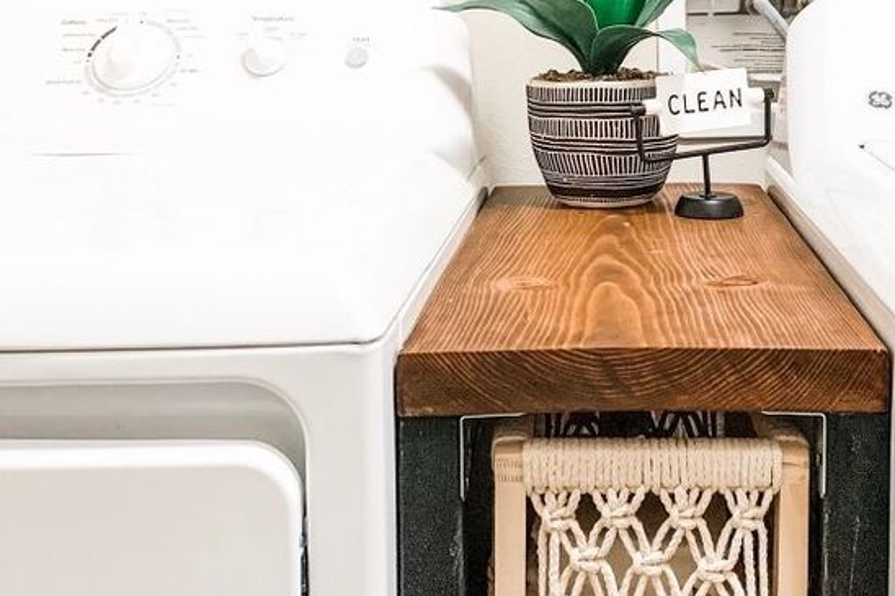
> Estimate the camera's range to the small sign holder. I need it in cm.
approximately 137.6cm
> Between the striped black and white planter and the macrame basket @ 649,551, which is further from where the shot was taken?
the striped black and white planter
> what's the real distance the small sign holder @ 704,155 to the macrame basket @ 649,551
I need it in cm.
approximately 42.8cm
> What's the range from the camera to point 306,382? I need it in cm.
approximately 94.3cm
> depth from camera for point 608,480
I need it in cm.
approximately 101.5cm
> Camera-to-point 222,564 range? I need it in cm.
approximately 94.1cm
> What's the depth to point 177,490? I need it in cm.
approximately 93.7cm
